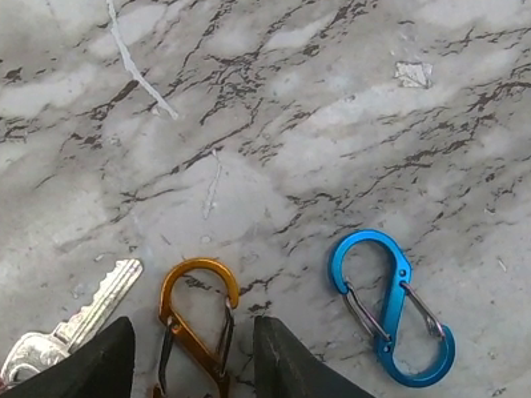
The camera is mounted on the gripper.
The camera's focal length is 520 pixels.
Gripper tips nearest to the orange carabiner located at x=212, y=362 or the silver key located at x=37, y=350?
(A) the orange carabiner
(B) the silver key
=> A
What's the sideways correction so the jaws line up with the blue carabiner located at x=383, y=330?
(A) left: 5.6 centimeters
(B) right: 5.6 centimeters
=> B
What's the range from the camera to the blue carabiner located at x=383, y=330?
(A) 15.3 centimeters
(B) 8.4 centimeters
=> A
